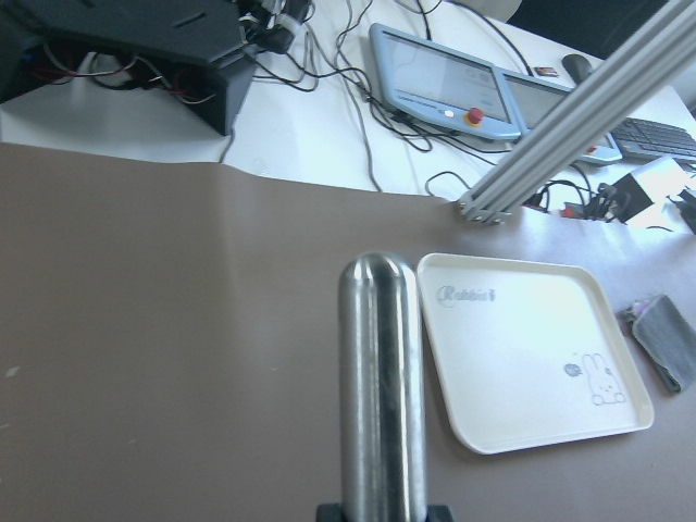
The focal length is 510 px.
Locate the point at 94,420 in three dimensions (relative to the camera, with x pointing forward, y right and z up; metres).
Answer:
(0.358, -0.180, -0.111)

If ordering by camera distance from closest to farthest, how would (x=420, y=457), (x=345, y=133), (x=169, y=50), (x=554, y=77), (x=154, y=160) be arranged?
1. (x=420, y=457)
2. (x=169, y=50)
3. (x=154, y=160)
4. (x=345, y=133)
5. (x=554, y=77)

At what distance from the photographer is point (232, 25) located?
2.035 ft

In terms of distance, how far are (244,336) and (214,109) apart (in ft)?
1.14

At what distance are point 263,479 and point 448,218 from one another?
0.39 m

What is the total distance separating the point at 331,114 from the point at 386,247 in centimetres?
32.7

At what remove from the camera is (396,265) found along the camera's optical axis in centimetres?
12.7

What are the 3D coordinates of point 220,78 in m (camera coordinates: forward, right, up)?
(0.601, -0.152, 0.220)

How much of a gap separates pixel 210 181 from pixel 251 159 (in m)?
0.19

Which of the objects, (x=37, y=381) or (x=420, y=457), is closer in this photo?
(x=420, y=457)

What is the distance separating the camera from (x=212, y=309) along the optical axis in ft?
1.45

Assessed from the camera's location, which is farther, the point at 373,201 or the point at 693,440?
the point at 693,440

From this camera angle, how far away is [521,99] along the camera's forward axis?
1058 millimetres

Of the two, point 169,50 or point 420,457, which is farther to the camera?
point 169,50

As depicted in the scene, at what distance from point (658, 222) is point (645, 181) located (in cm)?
11.1

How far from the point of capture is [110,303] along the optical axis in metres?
0.40

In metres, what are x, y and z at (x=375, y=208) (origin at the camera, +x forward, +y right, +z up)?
(0.592, 0.032, 0.065)

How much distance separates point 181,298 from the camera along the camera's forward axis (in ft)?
1.42

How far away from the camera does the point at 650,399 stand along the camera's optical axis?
0.64 meters

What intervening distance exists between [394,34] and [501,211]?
465 millimetres

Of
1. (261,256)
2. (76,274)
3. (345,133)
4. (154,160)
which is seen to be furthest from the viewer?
(345,133)

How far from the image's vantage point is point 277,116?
0.75 metres

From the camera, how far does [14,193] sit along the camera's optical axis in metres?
0.41
